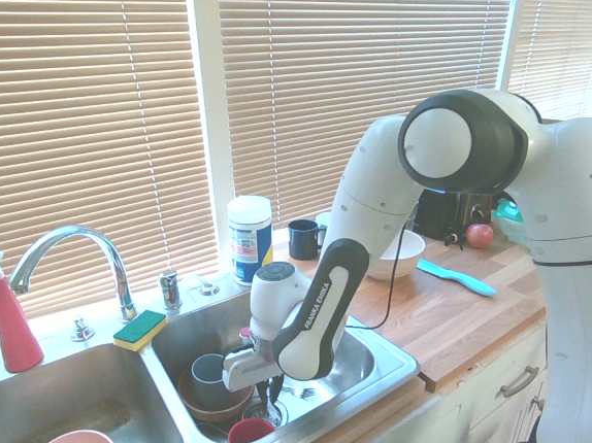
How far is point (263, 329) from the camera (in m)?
0.73
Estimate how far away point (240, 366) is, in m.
0.76
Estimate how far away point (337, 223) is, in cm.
54.2
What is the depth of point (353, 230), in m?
0.53
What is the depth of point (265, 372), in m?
0.80
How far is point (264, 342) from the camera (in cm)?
63.2
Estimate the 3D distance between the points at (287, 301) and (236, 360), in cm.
16.2
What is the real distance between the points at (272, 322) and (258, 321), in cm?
3.1
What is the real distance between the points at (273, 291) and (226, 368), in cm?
19.3
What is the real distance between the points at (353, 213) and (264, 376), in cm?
43.0
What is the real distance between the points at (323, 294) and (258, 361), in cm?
29.0
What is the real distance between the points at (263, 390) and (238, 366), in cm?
11.9
